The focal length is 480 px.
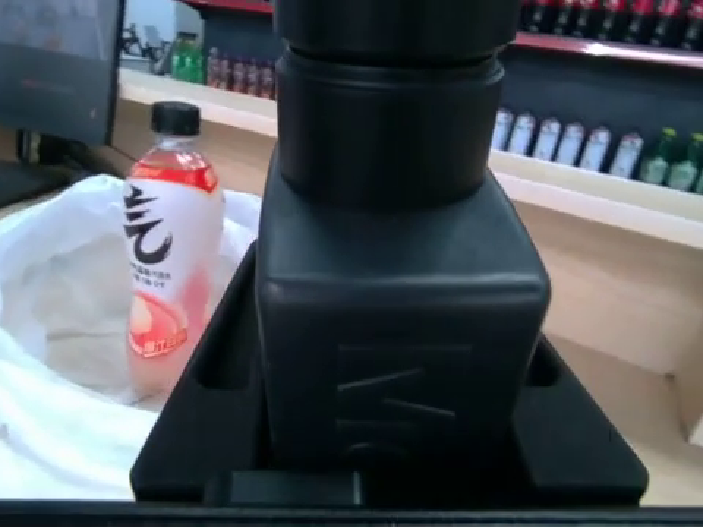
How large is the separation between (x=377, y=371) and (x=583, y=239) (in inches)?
19.27

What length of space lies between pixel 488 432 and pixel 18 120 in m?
0.714

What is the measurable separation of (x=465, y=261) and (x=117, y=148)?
79.4 centimetres

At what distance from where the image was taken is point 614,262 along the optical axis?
486 mm

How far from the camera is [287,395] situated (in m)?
0.062

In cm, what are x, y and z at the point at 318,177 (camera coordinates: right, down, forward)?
(-0.5, -1.2, 6.4)

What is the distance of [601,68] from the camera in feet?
5.515

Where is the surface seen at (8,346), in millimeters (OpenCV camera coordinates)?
(-218, 53, 289)

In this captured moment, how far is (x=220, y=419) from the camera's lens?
0.071m

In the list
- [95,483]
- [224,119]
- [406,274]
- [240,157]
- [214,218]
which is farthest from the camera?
[240,157]

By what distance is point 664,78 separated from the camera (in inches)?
63.81

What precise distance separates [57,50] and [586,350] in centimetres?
70.3

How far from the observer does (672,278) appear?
465mm

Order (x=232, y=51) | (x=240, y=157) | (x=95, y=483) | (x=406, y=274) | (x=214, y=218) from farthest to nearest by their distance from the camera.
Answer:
(x=232, y=51), (x=240, y=157), (x=214, y=218), (x=95, y=483), (x=406, y=274)

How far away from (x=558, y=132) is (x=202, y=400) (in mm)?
1796

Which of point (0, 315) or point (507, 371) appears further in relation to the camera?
point (0, 315)

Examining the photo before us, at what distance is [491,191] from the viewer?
0.072m

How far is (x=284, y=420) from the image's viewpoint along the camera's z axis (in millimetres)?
65

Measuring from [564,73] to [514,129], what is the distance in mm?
276

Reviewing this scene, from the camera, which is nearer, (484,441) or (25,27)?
(484,441)

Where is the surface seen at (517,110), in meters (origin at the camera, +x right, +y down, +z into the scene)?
(0.622, -0.576, 1.835)

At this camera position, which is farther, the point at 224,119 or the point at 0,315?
the point at 224,119

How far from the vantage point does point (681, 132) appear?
65.06 inches
